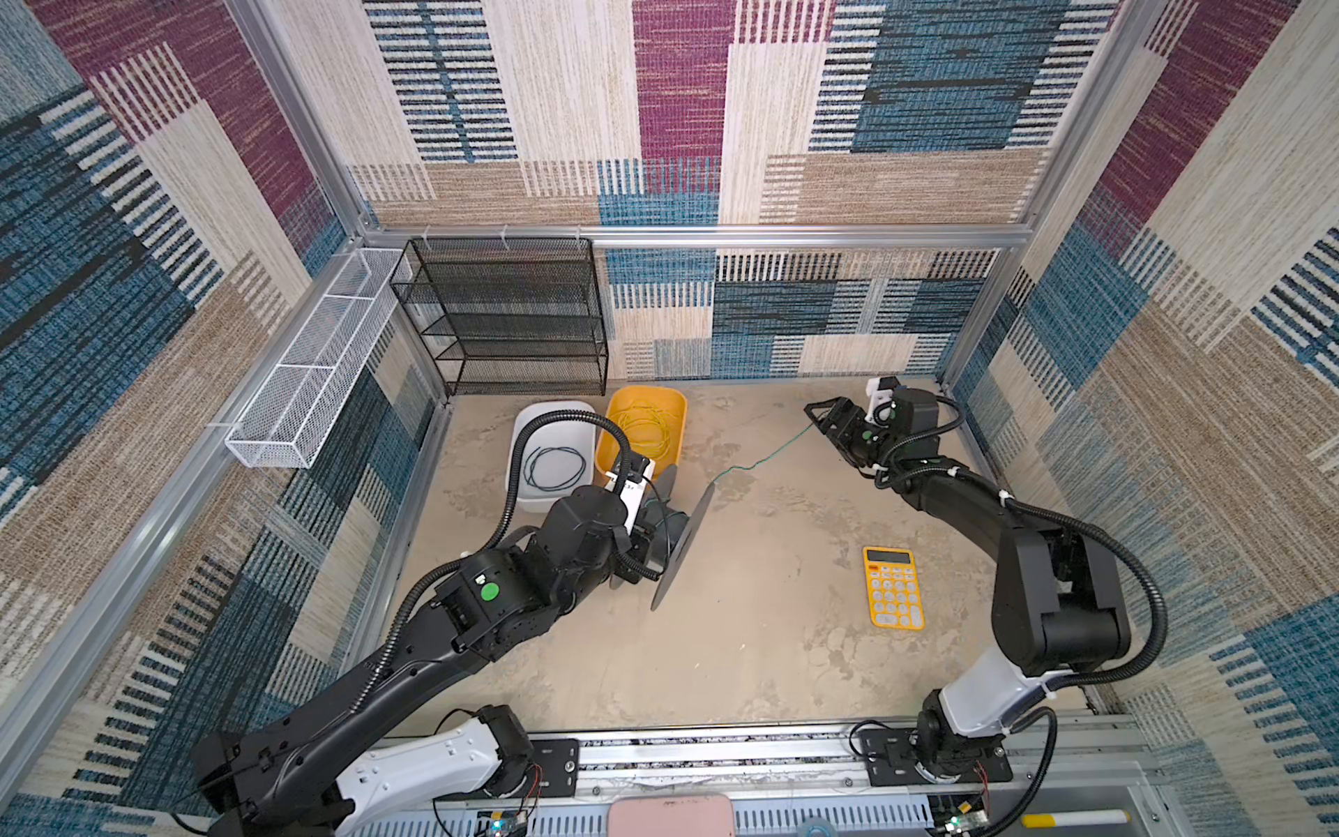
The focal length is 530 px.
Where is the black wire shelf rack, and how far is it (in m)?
(503, 316), 1.123 m
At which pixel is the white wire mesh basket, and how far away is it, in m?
(287, 421), 0.716 m
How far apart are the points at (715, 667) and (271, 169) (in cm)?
98.8
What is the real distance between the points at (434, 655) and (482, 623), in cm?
4.2
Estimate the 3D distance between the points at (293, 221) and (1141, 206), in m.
1.247
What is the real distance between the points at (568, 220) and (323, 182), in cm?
39.4
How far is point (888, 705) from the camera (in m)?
0.800
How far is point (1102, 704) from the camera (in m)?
0.840
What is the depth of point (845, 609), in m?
0.892
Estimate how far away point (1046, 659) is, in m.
0.477
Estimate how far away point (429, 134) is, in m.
0.840
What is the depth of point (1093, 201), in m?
0.846
